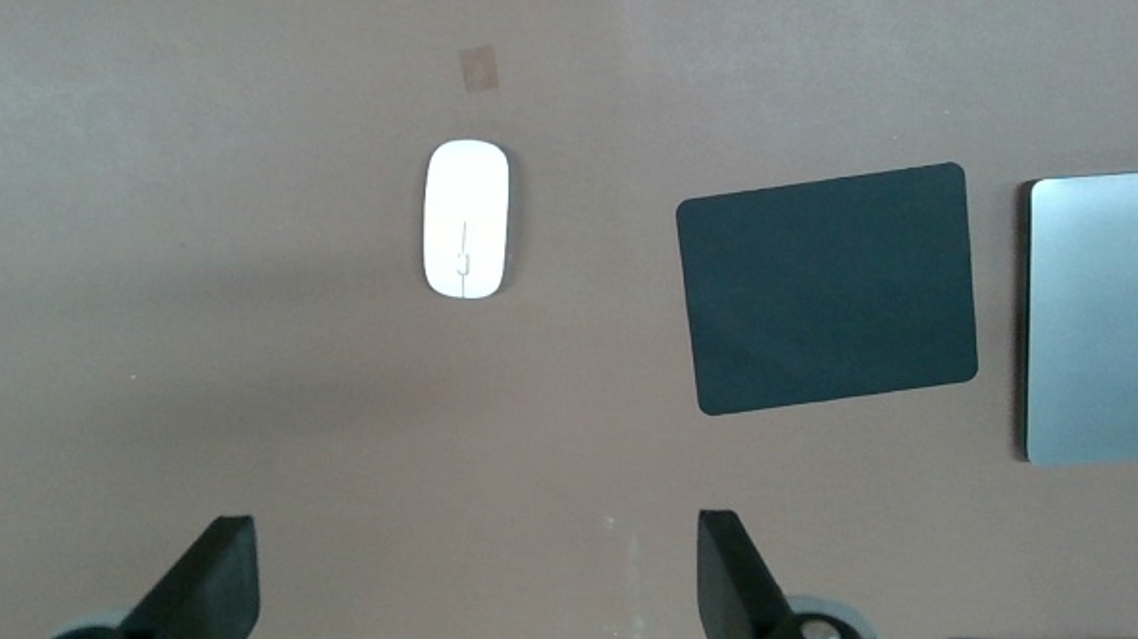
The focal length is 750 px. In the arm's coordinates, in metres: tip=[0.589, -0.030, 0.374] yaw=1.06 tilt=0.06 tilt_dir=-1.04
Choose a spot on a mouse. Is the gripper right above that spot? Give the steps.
Mouse: pixel (468, 170)
Going straight down, the gripper lands at: (530, 257)
Gap right in the image ≈ -0.042 m
Gap up in the image ≈ 0.064 m
Image right, in the arm's axes = (cos(yaw), sin(yaw)) = (cos(1.06), sin(1.06)) = (0.489, 0.872)
Image up, in the arm's axes = (-sin(yaw), cos(yaw)) = (-0.872, 0.489)
Move = gap right × image right + gap up × image up = -0.042 × (0.489, 0.872) + 0.064 × (-0.872, 0.489) = (-0.076, -0.005) m
Goal = tip + move = (0.589, -0.030) + (-0.076, -0.005) = (0.513, -0.035) m
Distance to move = √((-0.076)² + (-0.005)²) = 0.076 m
Lined up (within 0.02 m)? 0.076 ≥ 0.02, so no
